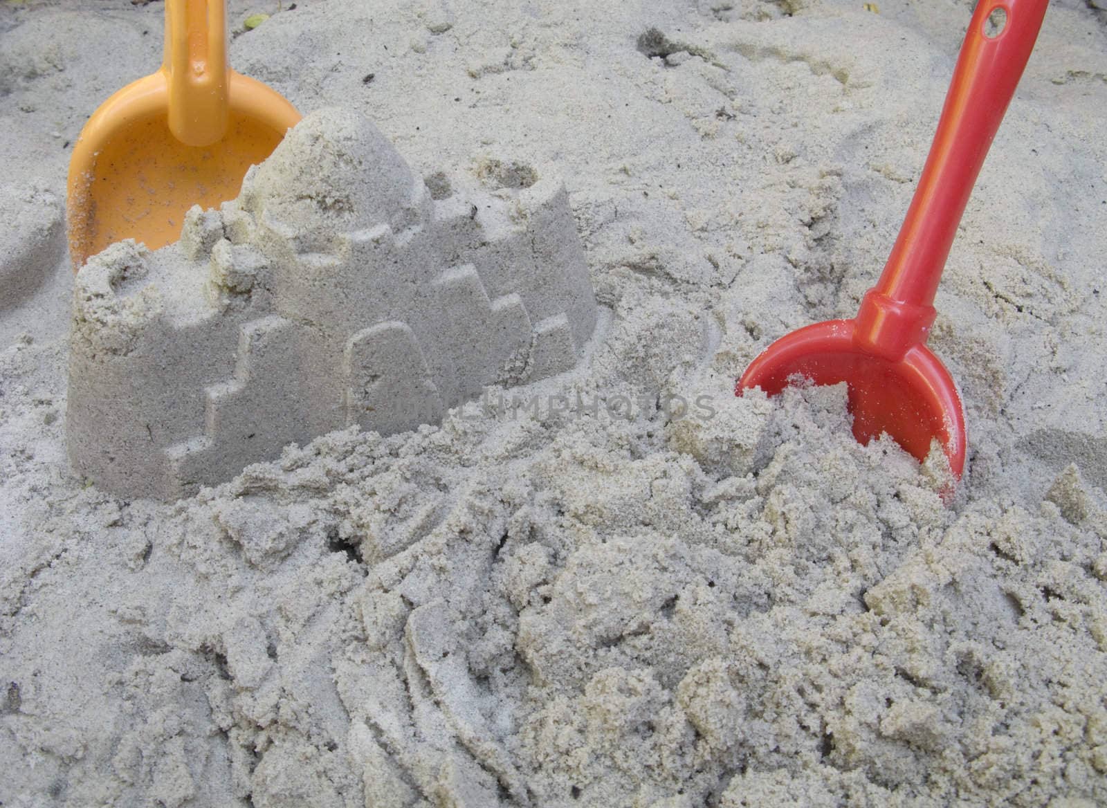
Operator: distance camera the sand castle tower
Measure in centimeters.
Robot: The estimated depth of the sand castle tower from the camera is 46 cm.
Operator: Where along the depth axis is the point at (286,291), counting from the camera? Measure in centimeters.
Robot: The photo places the point at (286,291) at a depth of 46 cm.
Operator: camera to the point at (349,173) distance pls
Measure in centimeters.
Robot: The depth of the point at (349,173) is 45 cm.
